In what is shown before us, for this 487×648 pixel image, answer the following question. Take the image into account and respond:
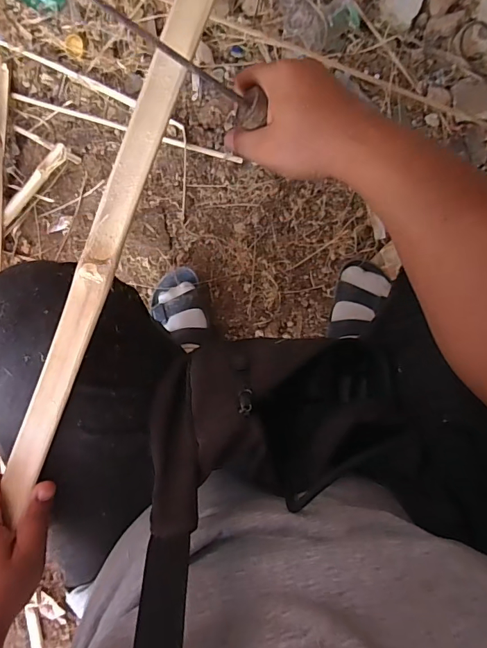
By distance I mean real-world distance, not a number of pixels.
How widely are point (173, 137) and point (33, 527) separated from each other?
0.70 meters

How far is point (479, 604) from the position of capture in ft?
0.73

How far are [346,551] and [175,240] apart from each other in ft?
2.07

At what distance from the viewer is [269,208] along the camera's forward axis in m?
0.78

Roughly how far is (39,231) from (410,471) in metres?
0.78

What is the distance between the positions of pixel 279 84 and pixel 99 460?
340 mm

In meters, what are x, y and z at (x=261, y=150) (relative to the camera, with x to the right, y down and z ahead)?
(0.013, -0.137, 0.322)

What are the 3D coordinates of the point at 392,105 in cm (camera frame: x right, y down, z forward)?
(26.6, -39.6, 76.0)

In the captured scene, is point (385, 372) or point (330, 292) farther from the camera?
point (330, 292)

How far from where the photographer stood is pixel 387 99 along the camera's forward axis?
29.60 inches

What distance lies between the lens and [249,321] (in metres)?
0.78

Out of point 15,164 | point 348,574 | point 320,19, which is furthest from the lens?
point 15,164

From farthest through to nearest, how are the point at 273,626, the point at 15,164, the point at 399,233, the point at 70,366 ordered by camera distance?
the point at 15,164, the point at 70,366, the point at 399,233, the point at 273,626

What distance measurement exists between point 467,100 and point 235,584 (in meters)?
0.84

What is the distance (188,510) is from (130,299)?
22.3 centimetres

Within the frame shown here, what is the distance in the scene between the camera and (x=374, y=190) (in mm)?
294

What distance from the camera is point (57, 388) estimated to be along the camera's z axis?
337 mm

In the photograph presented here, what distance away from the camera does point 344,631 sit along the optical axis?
219 mm

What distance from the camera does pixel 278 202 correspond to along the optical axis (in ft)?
2.56

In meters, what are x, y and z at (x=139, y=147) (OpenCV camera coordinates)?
(-0.084, -0.141, 0.322)

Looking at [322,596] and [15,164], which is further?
[15,164]

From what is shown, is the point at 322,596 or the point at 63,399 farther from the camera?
the point at 63,399

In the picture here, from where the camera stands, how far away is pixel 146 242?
776 mm
